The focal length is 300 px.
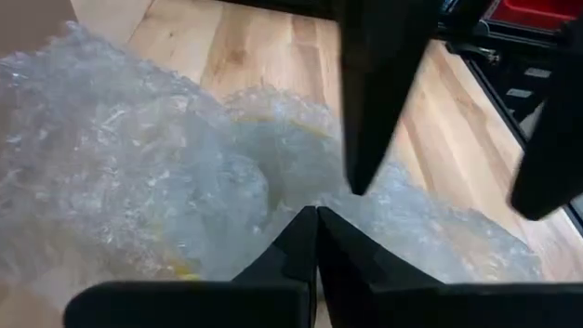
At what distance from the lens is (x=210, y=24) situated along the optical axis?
0.33 m

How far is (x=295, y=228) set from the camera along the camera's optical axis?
0.09 meters

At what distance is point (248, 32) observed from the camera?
33.5 centimetres

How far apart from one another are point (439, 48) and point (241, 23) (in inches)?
10.19

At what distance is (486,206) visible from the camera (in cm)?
24.1

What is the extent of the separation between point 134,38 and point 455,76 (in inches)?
14.02

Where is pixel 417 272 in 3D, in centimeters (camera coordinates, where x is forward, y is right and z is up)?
(6.1, 2.6, -2.2)

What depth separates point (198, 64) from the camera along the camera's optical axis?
28.6cm

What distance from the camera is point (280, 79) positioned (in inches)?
11.58

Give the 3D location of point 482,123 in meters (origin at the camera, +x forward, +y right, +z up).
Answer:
(0.312, 0.199, 0.043)

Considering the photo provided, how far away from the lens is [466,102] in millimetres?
330

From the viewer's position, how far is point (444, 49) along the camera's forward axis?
39.9 centimetres

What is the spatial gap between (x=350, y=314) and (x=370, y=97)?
0.05 metres

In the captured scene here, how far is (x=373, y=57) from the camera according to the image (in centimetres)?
7.1

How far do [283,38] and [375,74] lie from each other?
296 mm

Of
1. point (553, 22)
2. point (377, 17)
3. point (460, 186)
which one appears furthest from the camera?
point (553, 22)

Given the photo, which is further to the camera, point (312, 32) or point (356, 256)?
point (312, 32)

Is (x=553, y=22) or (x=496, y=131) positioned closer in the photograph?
(x=496, y=131)

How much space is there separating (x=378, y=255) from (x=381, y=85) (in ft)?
0.13

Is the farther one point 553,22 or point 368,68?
point 553,22

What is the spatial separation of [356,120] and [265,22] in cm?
31.8

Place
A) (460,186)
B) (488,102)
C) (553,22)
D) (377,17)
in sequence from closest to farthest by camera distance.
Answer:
1. (377,17)
2. (460,186)
3. (488,102)
4. (553,22)

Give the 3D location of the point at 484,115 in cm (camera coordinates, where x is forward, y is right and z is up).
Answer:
(32.1, 20.8, 5.2)
